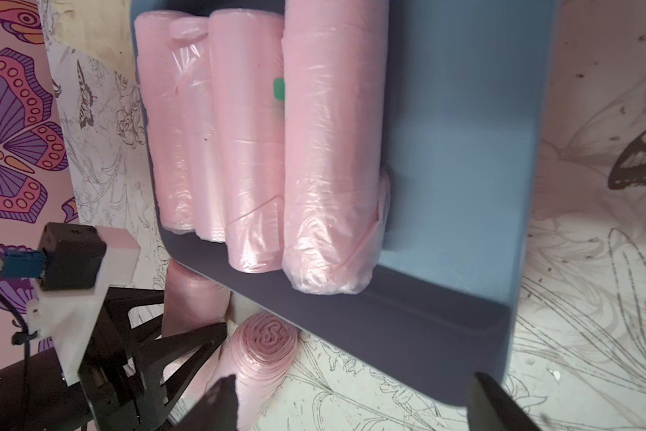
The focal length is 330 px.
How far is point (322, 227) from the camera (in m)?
0.149
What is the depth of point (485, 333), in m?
0.158
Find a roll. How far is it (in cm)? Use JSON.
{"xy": [337, 185], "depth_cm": 14.5}
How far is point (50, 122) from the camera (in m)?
0.573
